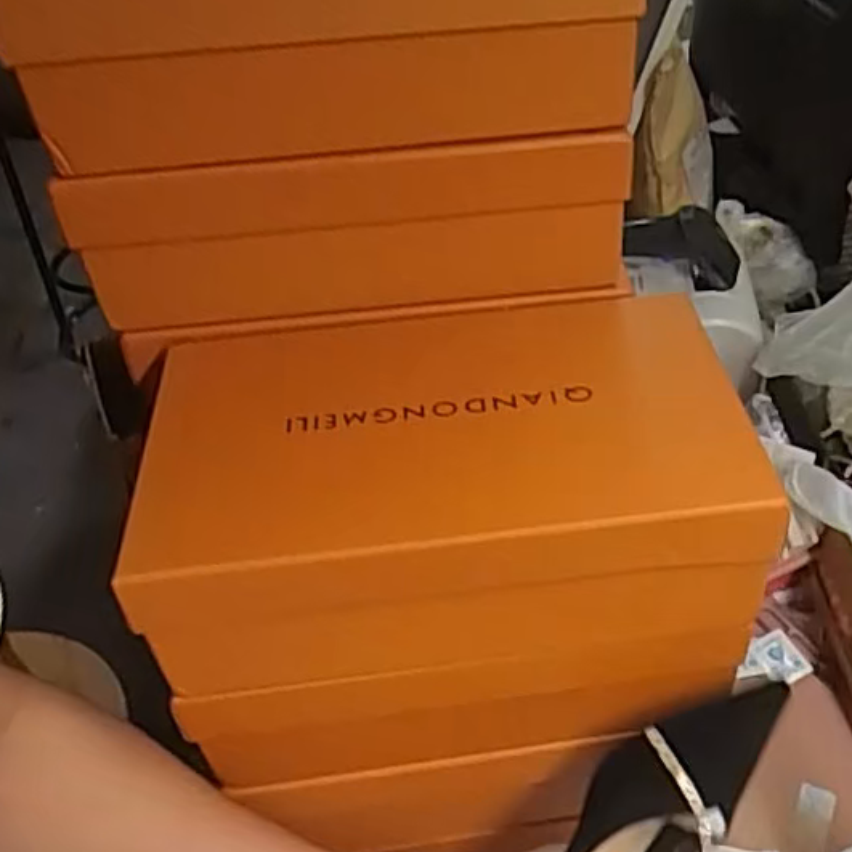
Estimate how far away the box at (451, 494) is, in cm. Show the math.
Endpoints: (115, 570), (782, 494)
True size ~ 34.6 cm
Size in the image = sqrt((782 - 115)**2 + (570 - 494)**2) = 671 px
Focal length ~ 940 px
Distance = focal length * true size / size in the image = 940 * 34.6 / 671 = 48.5 cm
